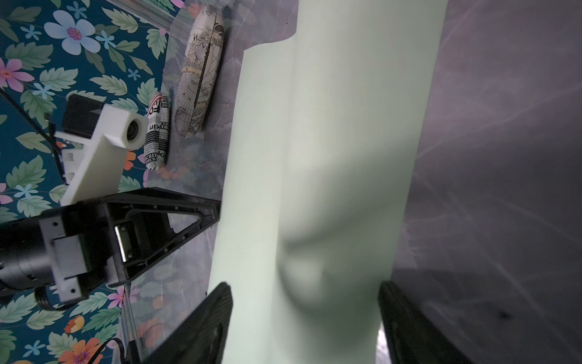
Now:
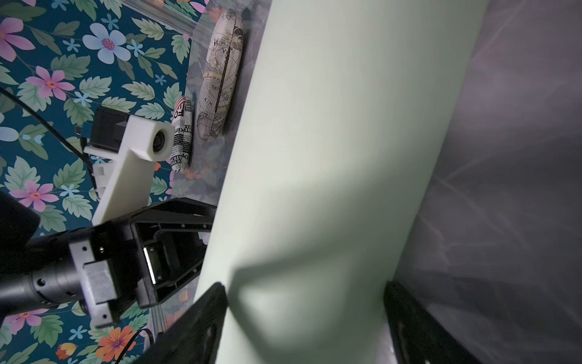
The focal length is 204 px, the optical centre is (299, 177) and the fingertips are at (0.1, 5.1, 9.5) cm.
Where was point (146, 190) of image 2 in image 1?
[116, 183]
